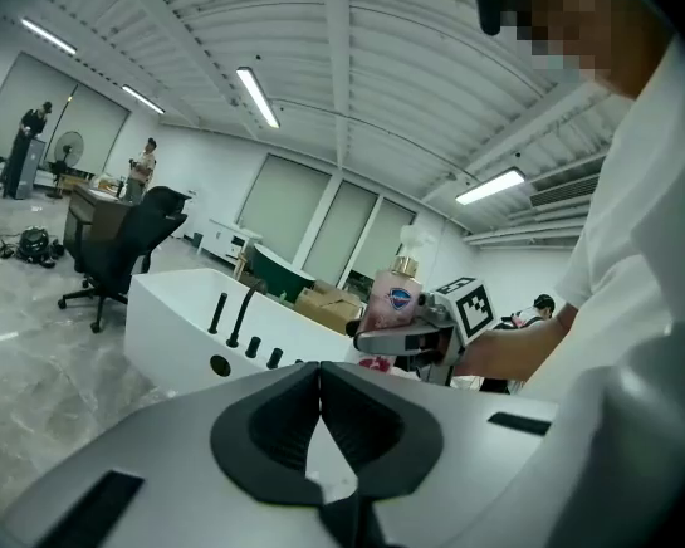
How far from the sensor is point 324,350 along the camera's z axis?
1.297 m

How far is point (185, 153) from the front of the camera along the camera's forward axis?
10.848ft

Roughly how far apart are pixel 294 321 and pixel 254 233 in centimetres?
299.6

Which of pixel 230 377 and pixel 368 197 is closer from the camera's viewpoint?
pixel 230 377

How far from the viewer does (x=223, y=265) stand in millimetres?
3110

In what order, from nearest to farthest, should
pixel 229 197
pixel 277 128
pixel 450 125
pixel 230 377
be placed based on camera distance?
pixel 230 377 → pixel 450 125 → pixel 277 128 → pixel 229 197

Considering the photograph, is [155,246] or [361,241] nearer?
[155,246]

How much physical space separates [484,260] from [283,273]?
379.8 cm

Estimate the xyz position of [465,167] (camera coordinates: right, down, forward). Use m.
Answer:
(1.536, -1.284, 1.985)

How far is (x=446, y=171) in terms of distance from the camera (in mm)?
2484

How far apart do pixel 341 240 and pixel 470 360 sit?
360.8 cm

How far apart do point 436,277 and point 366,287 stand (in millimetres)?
1439

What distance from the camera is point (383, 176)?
3.393m

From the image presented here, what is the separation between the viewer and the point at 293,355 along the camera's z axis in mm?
1281

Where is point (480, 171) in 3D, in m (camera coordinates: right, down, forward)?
(1.772, -1.272, 1.997)

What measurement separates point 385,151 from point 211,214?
12.115 feet

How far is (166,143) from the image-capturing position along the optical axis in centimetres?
320.5

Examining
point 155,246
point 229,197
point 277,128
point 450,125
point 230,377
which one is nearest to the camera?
point 230,377

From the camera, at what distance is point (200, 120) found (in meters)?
3.040

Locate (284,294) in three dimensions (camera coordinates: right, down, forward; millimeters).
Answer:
(-911, 332, 2902)

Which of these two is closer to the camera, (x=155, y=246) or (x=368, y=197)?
(x=155, y=246)

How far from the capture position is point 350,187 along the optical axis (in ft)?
12.014

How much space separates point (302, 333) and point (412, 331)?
1205 millimetres
